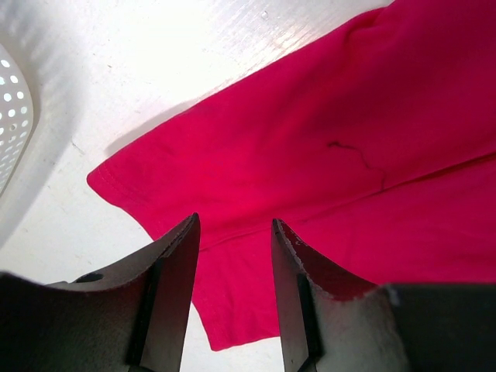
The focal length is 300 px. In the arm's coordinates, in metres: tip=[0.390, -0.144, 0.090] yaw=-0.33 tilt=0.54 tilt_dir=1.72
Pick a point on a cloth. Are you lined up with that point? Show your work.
Cloth: pixel (359, 139)
Where the gripper would land: (268, 172)
Error right in the picture ≈ 0.058 m
Error up in the picture ≈ 0.029 m
Picture right, in the arm's axes = (cos(yaw), sin(yaw)) = (cos(-0.33), sin(-0.33)) = (0.946, -0.324)
Picture up, in the arm's axes = (-sin(yaw), cos(yaw)) = (0.324, 0.946)
Move = error right × picture right + error up × picture up = 0.058 × (0.946, -0.324) + 0.029 × (0.324, 0.946) = (0.064, 0.009) m
Target = tip + move = (0.390, -0.144) + (0.064, 0.009) = (0.454, -0.135) m
Length of the move = √(0.064² + 0.009²) = 0.065 m
Lined up (within 0.02 m)? 0.065 ≥ 0.02, so no
